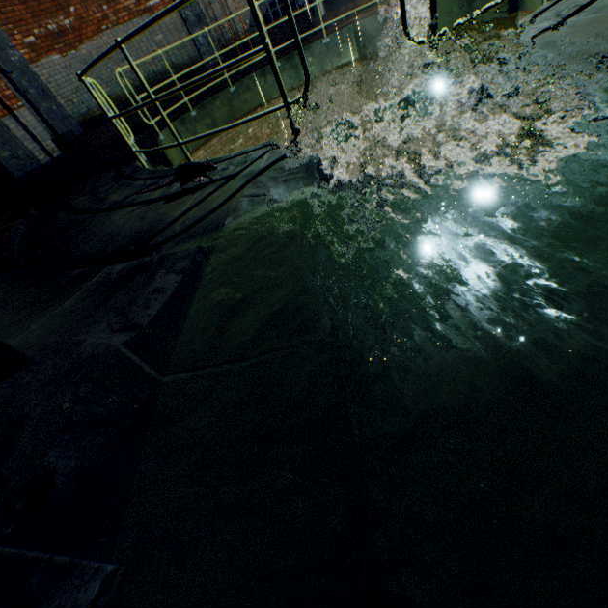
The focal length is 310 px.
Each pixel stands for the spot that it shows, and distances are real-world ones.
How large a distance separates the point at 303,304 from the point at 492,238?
946 mm

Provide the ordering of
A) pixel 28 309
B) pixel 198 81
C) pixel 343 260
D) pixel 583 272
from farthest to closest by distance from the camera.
pixel 198 81 → pixel 28 309 → pixel 343 260 → pixel 583 272

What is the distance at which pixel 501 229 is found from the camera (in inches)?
58.3

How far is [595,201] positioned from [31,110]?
11072mm

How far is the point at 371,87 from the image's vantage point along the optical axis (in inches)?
356

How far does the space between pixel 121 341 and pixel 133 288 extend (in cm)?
61

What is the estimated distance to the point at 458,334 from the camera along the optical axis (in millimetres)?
1185

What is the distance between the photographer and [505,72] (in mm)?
2356

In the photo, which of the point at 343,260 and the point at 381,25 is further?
the point at 381,25

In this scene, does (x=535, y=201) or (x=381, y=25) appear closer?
(x=535, y=201)

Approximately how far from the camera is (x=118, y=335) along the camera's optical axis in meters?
1.27

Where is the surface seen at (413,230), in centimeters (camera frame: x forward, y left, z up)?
(171, -61, 41)

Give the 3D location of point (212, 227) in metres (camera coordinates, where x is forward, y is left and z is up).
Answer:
(2.21, 0.66, 0.55)

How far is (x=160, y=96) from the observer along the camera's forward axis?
127 inches

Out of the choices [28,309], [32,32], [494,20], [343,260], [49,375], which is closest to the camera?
[49,375]

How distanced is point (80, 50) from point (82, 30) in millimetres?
525

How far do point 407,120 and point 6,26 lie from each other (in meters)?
10.4

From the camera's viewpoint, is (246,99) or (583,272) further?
(246,99)

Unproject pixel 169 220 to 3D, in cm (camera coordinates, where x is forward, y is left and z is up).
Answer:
(264, 116, 72)

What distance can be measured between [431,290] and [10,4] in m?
11.8

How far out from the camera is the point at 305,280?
154cm

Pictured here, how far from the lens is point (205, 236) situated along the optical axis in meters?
2.15

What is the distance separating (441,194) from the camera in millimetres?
1847
